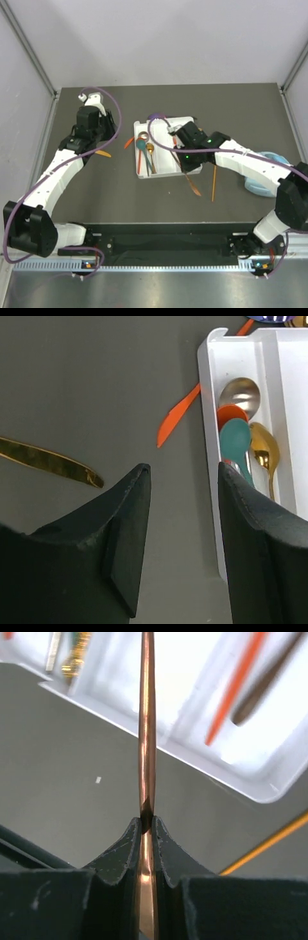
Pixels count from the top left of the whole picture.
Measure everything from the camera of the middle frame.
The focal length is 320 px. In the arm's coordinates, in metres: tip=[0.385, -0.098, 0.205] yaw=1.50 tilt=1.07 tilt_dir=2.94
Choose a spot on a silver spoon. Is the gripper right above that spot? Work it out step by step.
Silver spoon: at (240, 393)
Where the gripper would land: (143, 479)
Gap right in the image ≈ 0.094 m
Gap up in the image ≈ 0.087 m
Image right, in the arm's axes = (cos(yaw), sin(yaw)) = (cos(1.50), sin(1.50)) = (0.071, 0.997)
Image up, in the arm's axes = (-sin(yaw), cos(yaw)) = (-0.997, 0.071)
Move = gap right × image right + gap up × image up = 0.094 × (0.071, 0.997) + 0.087 × (-0.997, 0.071) = (-0.080, 0.100) m
Goal = tip + move = (0.385, -0.098) + (-0.080, 0.100) = (0.305, 0.002) m
Length of the move = √((-0.080)² + 0.100²) = 0.128 m
Lined up (within 0.02 m)? 0.128 ≥ 0.02, so no
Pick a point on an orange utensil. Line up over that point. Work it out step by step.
Orange utensil: at (181, 409)
Where the gripper would land: (143, 479)
Gap right in the image ≈ 0.039 m
Gap up in the image ≈ 0.075 m
Image right, in the arm's axes = (cos(yaw), sin(yaw)) = (cos(1.50), sin(1.50)) = (0.071, 0.997)
Image up, in the arm's axes = (-sin(yaw), cos(yaw)) = (-0.997, 0.071)
Move = gap right × image right + gap up × image up = 0.039 × (0.071, 0.997) + 0.075 × (-0.997, 0.071) = (-0.072, 0.044) m
Goal = tip + move = (0.385, -0.098) + (-0.072, 0.044) = (0.313, -0.054) m
Length of the move = √((-0.072)² + 0.044²) = 0.084 m
Already lined up (within 0.02 m)? 0.084 ≥ 0.02, so no
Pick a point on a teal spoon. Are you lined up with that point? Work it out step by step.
Teal spoon: at (235, 438)
Where the gripper would land: (143, 479)
Gap right in the image ≈ 0.087 m
Gap up in the image ≈ 0.040 m
Image right, in the arm's axes = (cos(yaw), sin(yaw)) = (cos(1.50), sin(1.50)) = (0.071, 0.997)
Image up, in the arm's axes = (-sin(yaw), cos(yaw)) = (-0.997, 0.071)
Move = gap right × image right + gap up × image up = 0.087 × (0.071, 0.997) + 0.040 × (-0.997, 0.071) = (-0.034, 0.090) m
Goal = tip + move = (0.385, -0.098) + (-0.034, 0.090) = (0.351, -0.008) m
Length of the move = √((-0.034)² + 0.090²) = 0.096 m
Lined up (within 0.02 m)? 0.096 ≥ 0.02, so no
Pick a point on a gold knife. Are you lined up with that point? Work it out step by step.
Gold knife: at (23, 452)
Where the gripper would land: (143, 479)
Gap right in the image ≈ -0.117 m
Gap up in the image ≈ 0.025 m
Image right, in the arm's axes = (cos(yaw), sin(yaw)) = (cos(1.50), sin(1.50)) = (0.071, 0.997)
Image up, in the arm's axes = (-sin(yaw), cos(yaw)) = (-0.997, 0.071)
Move = gap right × image right + gap up × image up = -0.117 × (0.071, 0.997) + 0.025 × (-0.997, 0.071) = (-0.033, -0.115) m
Goal = tip + move = (0.385, -0.098) + (-0.033, -0.115) = (0.352, -0.213) m
Length of the move = √((-0.033)² + (-0.115)²) = 0.120 m
Lined up (within 0.02 m)? 0.120 ≥ 0.02, so no
